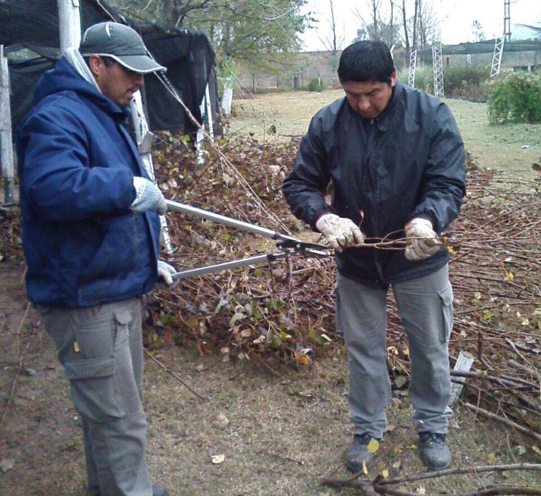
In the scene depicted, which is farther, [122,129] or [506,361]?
[506,361]

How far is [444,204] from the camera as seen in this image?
2510 mm

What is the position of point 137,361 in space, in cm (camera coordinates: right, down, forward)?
(-52, 45, 248)

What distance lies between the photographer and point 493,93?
1594cm

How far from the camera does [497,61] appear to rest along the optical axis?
31.2 metres

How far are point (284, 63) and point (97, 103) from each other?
2131 centimetres

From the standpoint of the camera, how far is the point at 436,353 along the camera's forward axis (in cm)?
277

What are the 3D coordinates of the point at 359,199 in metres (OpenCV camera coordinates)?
(0.38, -0.21, 2.65)

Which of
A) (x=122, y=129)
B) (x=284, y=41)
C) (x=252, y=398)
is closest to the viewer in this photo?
(x=122, y=129)

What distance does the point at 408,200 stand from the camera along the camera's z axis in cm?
262

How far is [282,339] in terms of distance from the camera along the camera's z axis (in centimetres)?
382

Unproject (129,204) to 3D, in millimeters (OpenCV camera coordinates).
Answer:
(-458, -141, 2043)

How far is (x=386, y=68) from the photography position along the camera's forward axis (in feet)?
8.09

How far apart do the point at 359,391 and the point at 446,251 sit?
0.75 meters

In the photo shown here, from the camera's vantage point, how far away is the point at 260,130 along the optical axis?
56.8ft

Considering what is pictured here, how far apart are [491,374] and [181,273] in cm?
186

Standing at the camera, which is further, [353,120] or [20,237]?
[20,237]

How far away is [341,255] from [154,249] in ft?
2.91

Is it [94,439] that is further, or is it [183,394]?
[183,394]

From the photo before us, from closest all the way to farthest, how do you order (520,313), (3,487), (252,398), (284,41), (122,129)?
(122,129), (3,487), (252,398), (520,313), (284,41)

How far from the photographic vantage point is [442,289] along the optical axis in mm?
2689

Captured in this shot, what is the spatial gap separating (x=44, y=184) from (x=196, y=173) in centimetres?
359

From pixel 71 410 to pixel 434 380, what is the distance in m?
1.98
